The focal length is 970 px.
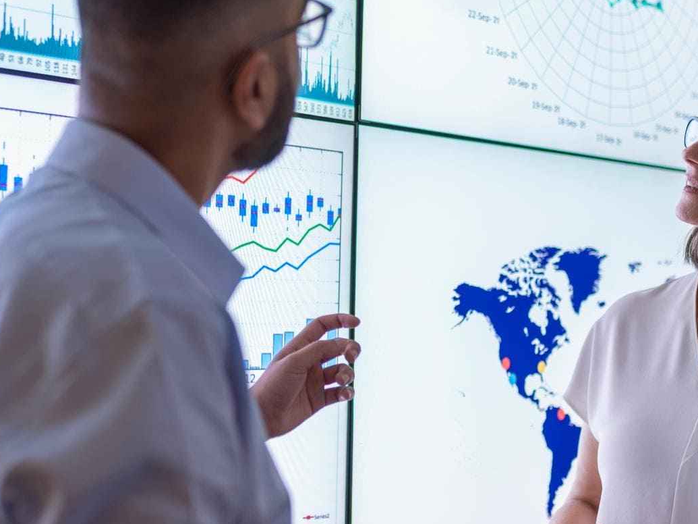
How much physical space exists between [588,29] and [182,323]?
1.73m

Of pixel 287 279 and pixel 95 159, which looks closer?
pixel 95 159

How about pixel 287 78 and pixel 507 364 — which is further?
pixel 507 364

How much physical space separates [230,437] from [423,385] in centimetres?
126

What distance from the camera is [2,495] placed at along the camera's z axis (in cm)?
56

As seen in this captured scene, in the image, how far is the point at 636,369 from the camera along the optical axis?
1.49 metres

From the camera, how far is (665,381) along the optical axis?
1.44 m

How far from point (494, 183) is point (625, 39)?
53cm

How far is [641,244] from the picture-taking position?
225 centimetres

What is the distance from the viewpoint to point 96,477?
1.78 feet

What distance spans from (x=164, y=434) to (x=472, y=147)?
1.44m

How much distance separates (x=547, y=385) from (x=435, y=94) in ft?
2.16

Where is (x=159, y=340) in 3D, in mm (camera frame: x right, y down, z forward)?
(-110, 46, 569)

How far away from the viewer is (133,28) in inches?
26.9

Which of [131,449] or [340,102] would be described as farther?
[340,102]

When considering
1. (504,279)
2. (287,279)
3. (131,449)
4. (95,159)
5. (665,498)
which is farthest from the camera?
(504,279)

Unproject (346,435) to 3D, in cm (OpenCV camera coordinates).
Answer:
(0, 30, 172)

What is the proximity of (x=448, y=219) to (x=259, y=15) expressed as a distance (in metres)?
1.19

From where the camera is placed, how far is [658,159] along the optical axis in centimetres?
228

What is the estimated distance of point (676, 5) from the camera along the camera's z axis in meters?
2.29

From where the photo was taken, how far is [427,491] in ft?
6.03

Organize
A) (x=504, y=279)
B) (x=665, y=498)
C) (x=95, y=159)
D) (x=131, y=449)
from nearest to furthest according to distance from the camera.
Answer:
(x=131, y=449), (x=95, y=159), (x=665, y=498), (x=504, y=279)

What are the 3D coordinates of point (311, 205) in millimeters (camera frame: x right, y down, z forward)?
(-65, -98, 1687)
